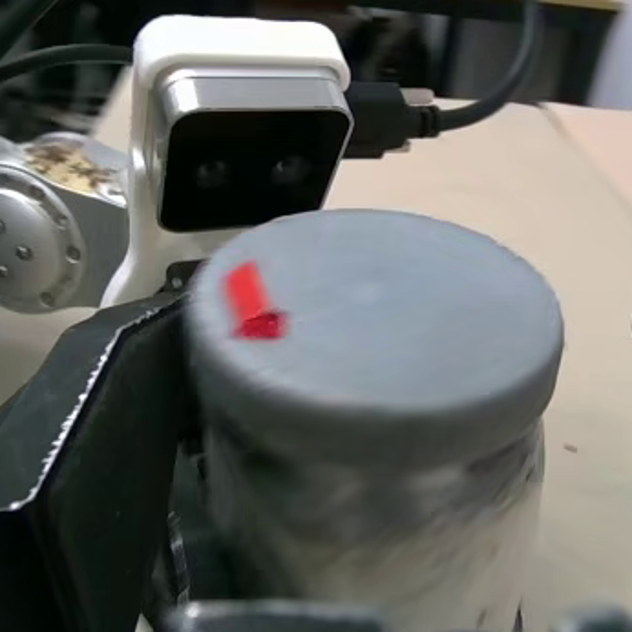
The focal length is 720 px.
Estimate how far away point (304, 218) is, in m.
0.106
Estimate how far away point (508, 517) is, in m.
0.087
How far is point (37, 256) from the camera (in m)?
0.243
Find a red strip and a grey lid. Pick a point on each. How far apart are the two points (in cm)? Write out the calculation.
Red strip: at (256, 320), depth ~ 8.3 cm
Grey lid: at (415, 357), depth ~ 8.1 cm
Offset in the image plane ~ 1.9 cm
Depth offset = 8.3 - 8.1 = 0.2 cm
Distance = sqrt(offset in the image plane**2 + depth offset**2) = sqrt(1.9**2 + 0.2**2) = 1.9 cm
